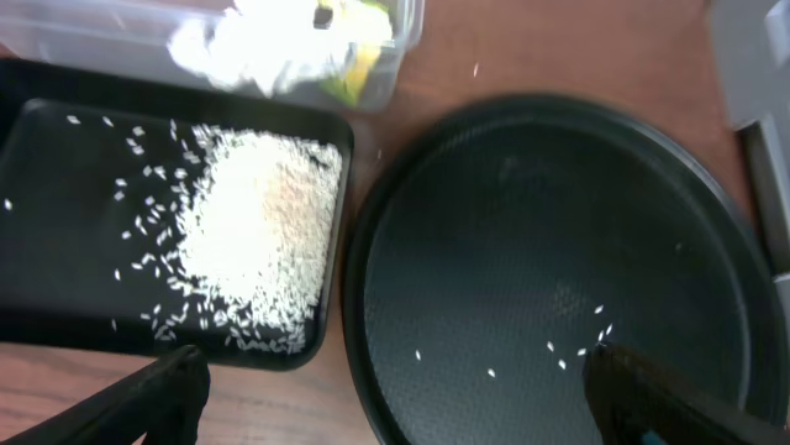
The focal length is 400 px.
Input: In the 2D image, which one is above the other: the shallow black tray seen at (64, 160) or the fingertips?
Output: The shallow black tray seen at (64, 160).
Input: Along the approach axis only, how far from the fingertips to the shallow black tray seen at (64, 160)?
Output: Approximately 8.7 inches.
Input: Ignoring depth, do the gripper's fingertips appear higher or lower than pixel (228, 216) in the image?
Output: Lower.
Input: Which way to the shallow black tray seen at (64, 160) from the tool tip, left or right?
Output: Left.
